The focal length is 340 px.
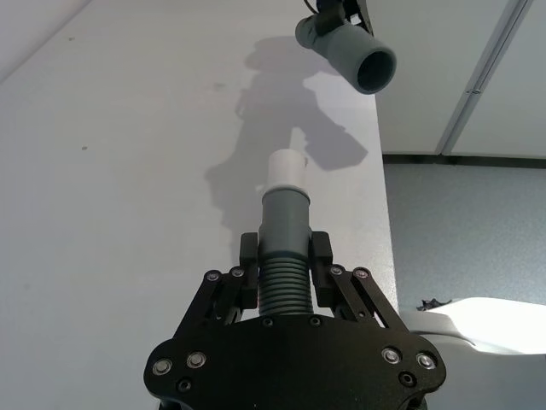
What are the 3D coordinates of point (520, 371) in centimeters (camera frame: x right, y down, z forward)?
(39.6, 26.3, 53.1)

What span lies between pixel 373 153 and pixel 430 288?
0.761 metres

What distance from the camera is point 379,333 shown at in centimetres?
11.3

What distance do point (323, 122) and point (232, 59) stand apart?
0.554ft

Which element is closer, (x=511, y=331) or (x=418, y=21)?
(x=511, y=331)

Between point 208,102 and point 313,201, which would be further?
point 208,102

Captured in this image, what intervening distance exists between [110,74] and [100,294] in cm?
30.1

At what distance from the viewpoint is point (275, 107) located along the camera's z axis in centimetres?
38.1

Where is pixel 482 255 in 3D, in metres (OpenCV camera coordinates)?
(0.639, 0.151, 1.013)

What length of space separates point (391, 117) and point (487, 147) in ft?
1.256

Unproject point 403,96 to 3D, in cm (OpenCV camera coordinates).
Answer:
(41.1, -34.6, 105.0)

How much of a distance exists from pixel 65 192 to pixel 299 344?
281 mm

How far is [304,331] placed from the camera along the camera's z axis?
114 millimetres

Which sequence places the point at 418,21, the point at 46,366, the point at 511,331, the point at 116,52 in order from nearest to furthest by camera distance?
the point at 46,366
the point at 116,52
the point at 511,331
the point at 418,21

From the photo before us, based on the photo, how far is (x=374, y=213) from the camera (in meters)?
0.289

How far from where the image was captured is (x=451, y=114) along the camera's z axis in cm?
108.6

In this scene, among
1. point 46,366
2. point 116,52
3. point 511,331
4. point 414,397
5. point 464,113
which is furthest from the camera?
point 464,113

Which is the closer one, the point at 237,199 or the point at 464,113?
the point at 237,199

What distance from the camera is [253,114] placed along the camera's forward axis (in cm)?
37.3

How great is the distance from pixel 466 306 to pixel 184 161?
72.9cm

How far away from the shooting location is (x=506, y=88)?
100.0 cm

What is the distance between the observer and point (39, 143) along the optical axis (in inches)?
13.38

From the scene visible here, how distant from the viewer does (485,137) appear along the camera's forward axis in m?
1.146
